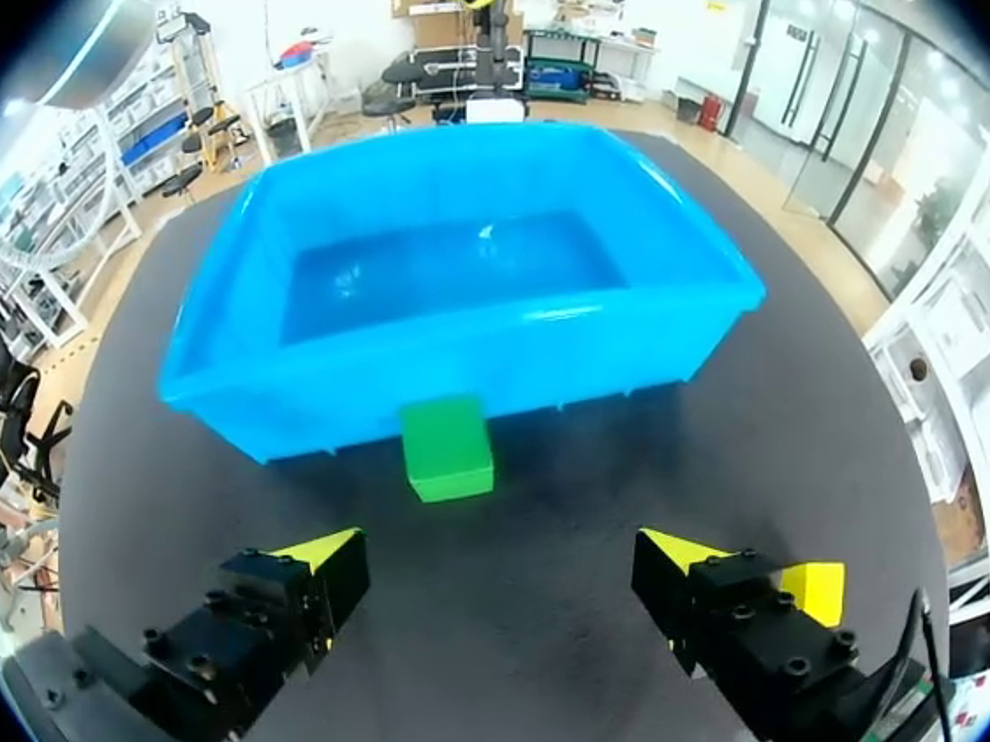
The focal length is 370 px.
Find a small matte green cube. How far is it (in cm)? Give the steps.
Location: (448, 448)
Edge pixels: (403, 457), (490, 443)
Apparent size = sqrt((490 - 403)**2 + (457 - 443)**2) = 88 px
Real size ~ 3.0 cm
Depth = focal length * real size / apparent size = 370 * 3.0 / 88 = 12.6 cm
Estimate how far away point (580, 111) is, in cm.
233.6
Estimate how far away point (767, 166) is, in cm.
219.1
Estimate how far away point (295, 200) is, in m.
0.173
